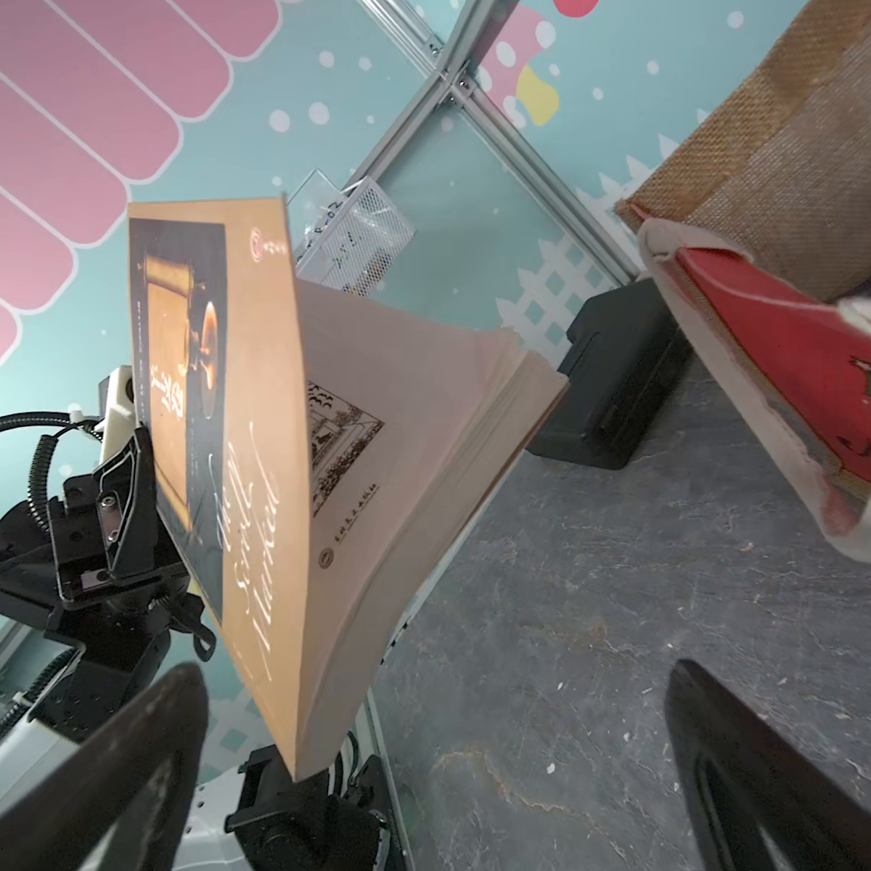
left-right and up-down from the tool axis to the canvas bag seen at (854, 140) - 21.6cm right and 9.7cm up
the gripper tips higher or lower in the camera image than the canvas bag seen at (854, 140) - lower
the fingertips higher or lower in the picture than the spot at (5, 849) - higher
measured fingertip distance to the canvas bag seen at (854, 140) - 33.0cm
